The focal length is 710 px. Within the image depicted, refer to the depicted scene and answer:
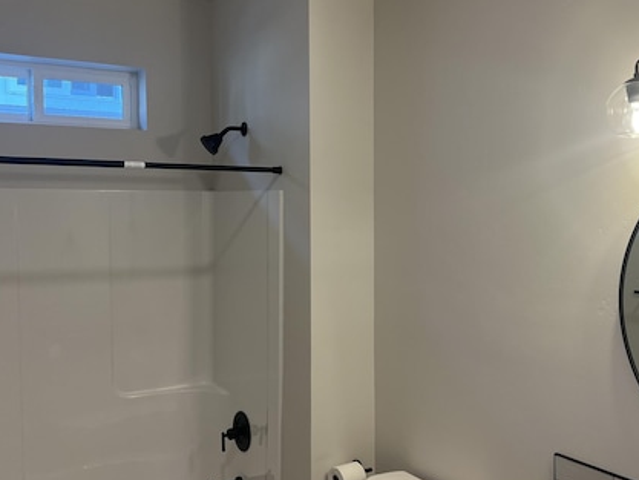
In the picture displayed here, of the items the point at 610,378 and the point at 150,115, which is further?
the point at 150,115

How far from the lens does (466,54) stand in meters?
2.16

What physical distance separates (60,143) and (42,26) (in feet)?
1.53

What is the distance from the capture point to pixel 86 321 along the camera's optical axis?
118 inches

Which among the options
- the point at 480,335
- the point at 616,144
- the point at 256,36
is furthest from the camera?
the point at 256,36

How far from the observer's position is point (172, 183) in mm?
3172

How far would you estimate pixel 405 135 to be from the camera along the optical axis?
7.90 ft

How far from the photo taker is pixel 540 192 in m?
1.93

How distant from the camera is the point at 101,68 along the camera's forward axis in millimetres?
3059

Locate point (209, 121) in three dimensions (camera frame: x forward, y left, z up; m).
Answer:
(3.23, 0.50, 0.53)

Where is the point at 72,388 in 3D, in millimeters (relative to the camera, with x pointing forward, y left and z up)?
(2982, 1012, -610)

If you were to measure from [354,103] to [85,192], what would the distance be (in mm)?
1212

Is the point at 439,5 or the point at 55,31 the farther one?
the point at 55,31

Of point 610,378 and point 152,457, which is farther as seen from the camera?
point 152,457

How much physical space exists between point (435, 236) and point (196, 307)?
134 centimetres

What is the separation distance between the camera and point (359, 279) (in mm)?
2562

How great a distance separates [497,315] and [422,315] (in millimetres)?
342

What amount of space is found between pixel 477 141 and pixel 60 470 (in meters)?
2.14

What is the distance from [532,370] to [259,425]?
122 cm

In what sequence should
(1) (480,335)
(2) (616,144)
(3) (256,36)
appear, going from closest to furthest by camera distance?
(2) (616,144) < (1) (480,335) < (3) (256,36)

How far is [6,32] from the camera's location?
282cm

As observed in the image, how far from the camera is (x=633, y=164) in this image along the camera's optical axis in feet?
5.50

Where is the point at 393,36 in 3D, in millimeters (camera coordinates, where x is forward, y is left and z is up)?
(2451, -257, 710)
